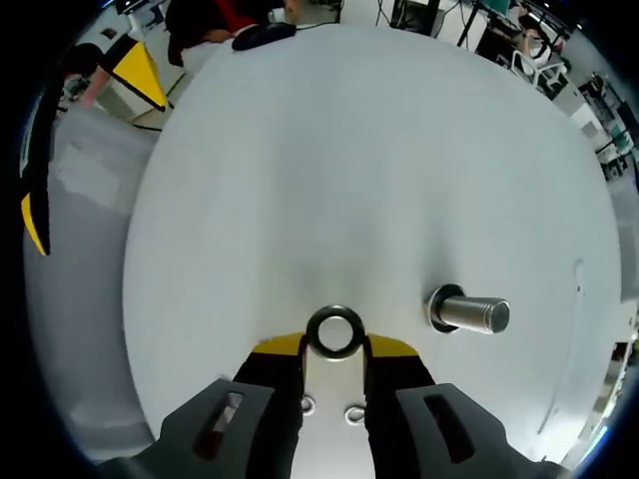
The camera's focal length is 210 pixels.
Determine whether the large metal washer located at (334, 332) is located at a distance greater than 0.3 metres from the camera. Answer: no
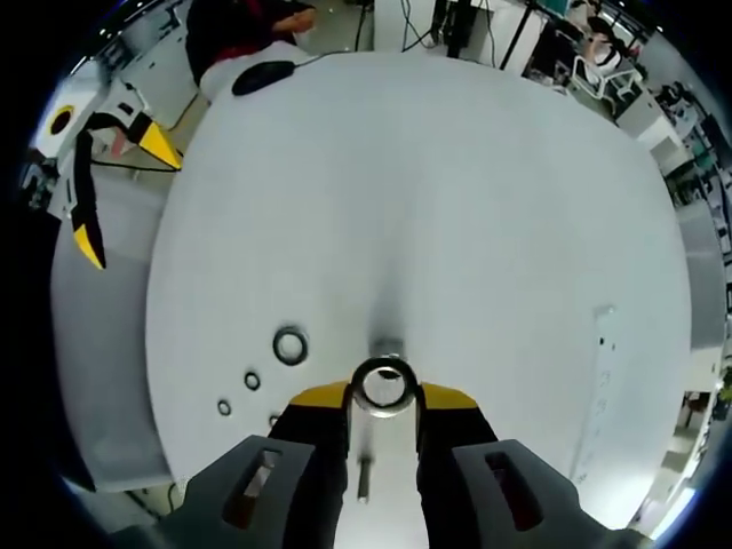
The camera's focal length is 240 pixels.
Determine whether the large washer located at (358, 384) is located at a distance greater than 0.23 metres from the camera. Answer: no
